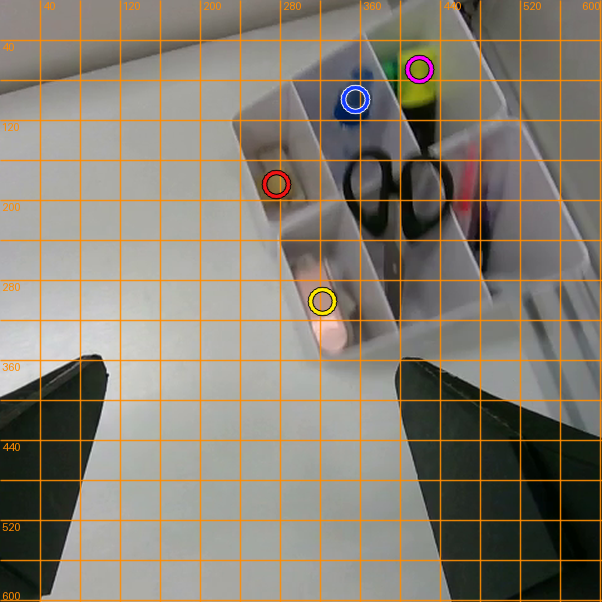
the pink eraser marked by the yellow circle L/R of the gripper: Right
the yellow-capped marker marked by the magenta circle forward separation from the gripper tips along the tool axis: 250 millimeters
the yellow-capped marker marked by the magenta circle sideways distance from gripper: Right: 113 millimeters
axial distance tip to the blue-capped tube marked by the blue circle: 227 millimeters
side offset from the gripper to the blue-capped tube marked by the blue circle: Right: 69 millimeters
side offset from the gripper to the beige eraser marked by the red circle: Right: 21 millimeters
